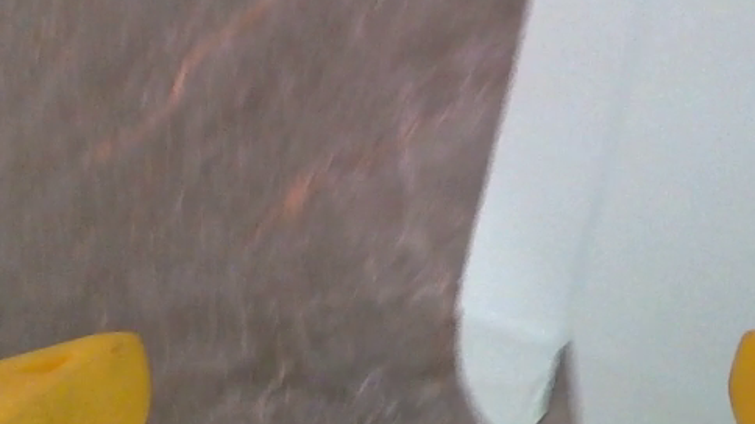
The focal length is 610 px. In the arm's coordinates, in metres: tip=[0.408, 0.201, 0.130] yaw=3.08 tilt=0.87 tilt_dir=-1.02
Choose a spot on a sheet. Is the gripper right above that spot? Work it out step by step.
Sheet: at (743, 153)
Where the gripper would land: (645, 313)
Gap right in the picture ≈ 0.031 m
Gap up in the picture ≈ 0.046 m
Picture right, in the arm's axes = (cos(yaw), sin(yaw)) = (cos(3.08), sin(3.08)) = (-0.998, 0.062)
Picture up, in the arm's axes = (-sin(yaw), cos(yaw)) = (-0.062, -0.998)
Move = gap right * picture right + gap up * picture up = 0.031 * (-0.998, 0.062) + 0.046 * (-0.062, -0.998) = (-0.034, -0.044) m
New position = tip + move = (0.408, 0.201) + (-0.034, -0.044) = (0.374, 0.157) m
Distance to move = sqrt((-0.034)^2 + (-0.044)^2) = 0.056 m
Lined up (within 0.02 m)? 0.056 >= 0.02, so no
